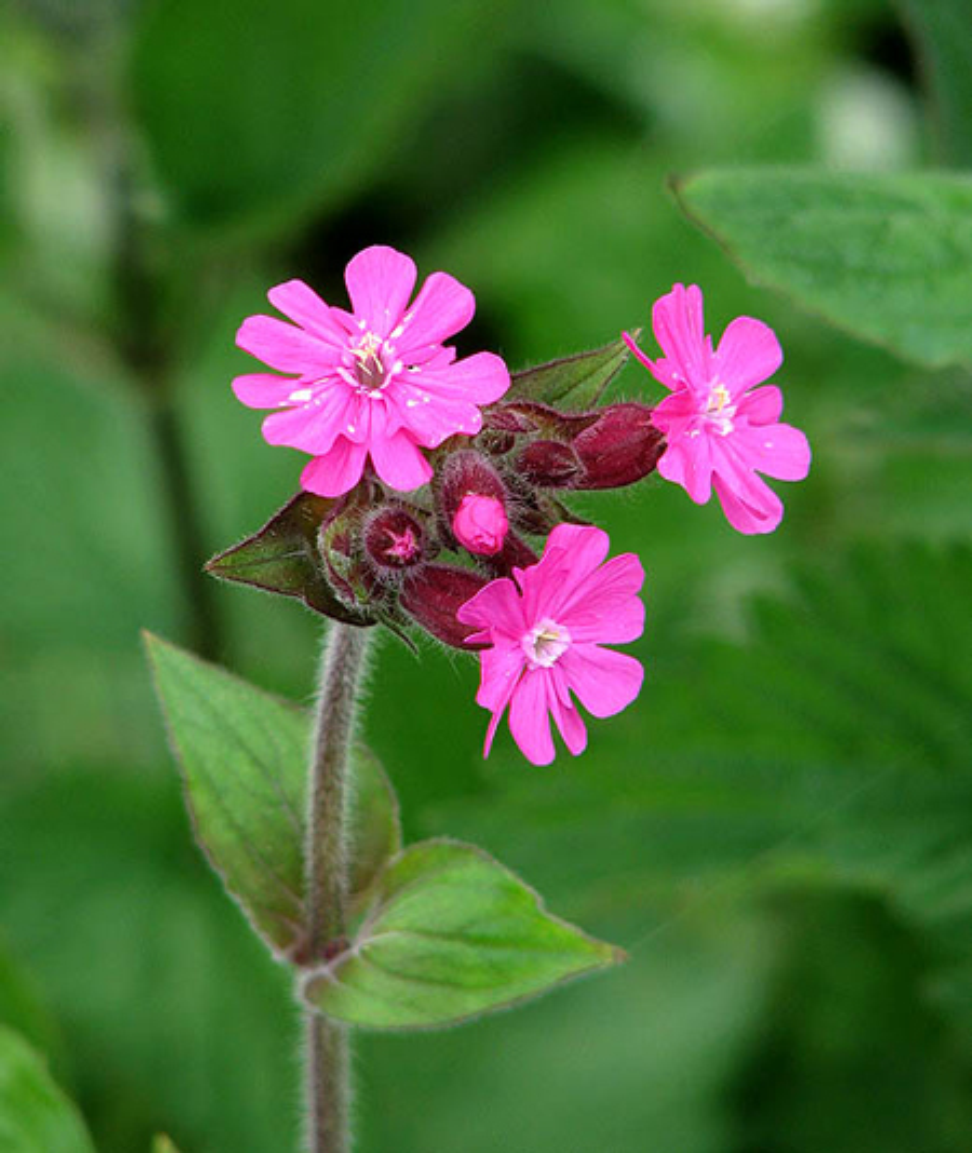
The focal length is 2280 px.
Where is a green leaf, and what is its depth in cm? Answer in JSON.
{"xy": [260, 791], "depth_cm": 21.8}
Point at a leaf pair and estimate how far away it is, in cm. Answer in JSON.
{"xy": [398, 892], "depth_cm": 21.0}
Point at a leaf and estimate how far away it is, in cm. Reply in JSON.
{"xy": [450, 944], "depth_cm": 20.4}
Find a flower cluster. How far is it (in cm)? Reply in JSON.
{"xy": [497, 480], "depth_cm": 18.7}
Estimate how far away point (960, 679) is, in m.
0.24
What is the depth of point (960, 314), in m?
0.18
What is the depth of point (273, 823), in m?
0.22
